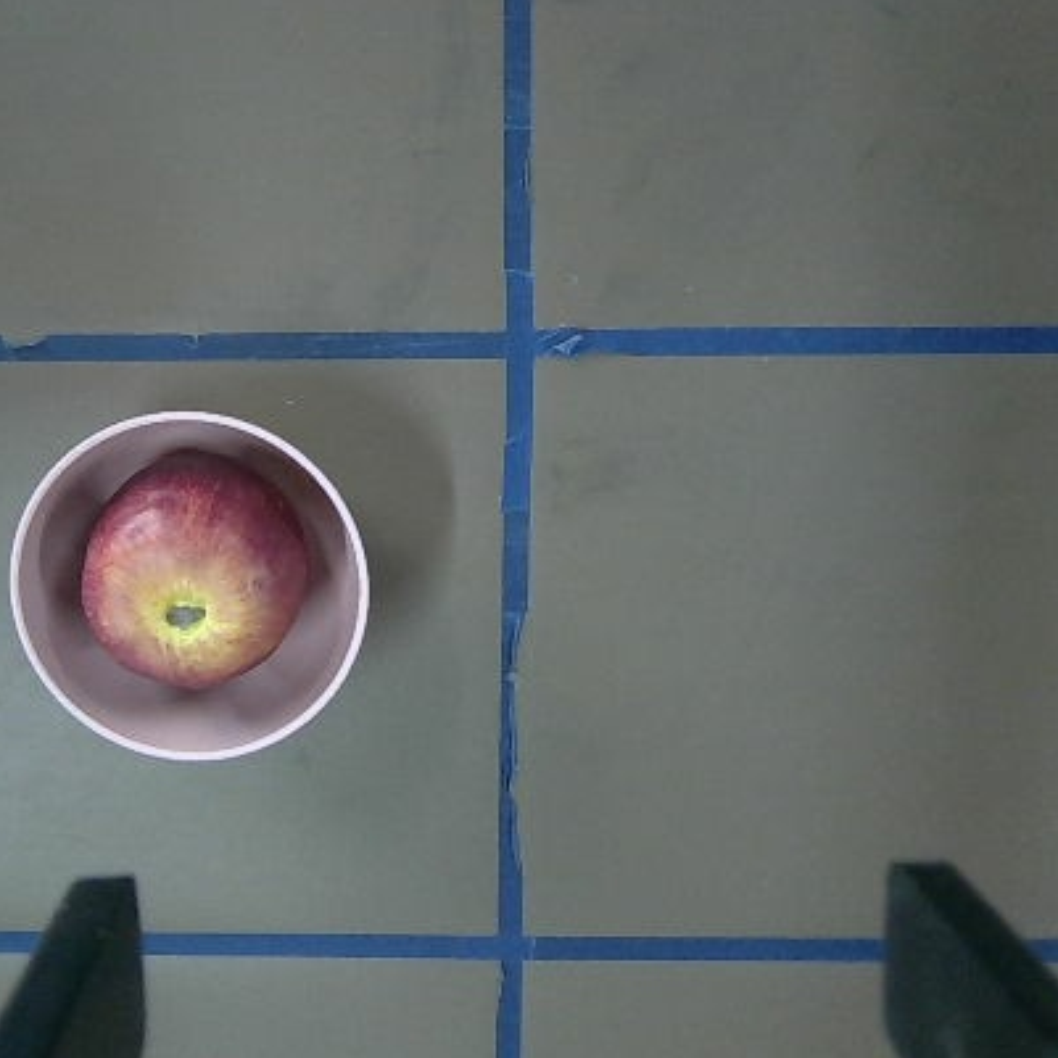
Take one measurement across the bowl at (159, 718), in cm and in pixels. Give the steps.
Physical size ≈ 12.2 cm
Opposite edges: (189, 412), (189, 758)
Size in pixels = 758 - 412 = 346 px
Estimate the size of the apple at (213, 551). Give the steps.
Physical size ≈ 7.5 cm
Opposite edges: (111, 654), (275, 490)
Size in pixels = sqrt((275 - 111)^2 + (654 - 490)^2) = 232 px
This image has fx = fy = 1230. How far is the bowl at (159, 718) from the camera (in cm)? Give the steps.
Distance from the camera = focal length * physical size / size in pixels = 1230 * 12.2 / 346 = 43.4 cm
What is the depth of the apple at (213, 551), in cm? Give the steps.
Distance from the camera = focal length * physical size / size in pixels = 1230 * 7.5 / 232 = 39.8 cm
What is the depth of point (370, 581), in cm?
45.8
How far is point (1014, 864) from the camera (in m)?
0.47
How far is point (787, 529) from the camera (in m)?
0.45
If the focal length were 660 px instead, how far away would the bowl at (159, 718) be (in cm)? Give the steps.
Distance from the camera = focal length * physical size / size in pixels = 660 * 12.2 / 346 = 23.3 cm
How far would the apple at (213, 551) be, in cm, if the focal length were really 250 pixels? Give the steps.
Distance from the camera = focal length * physical size / size in pixels = 250 * 7.5 / 232 = 8.1 cm
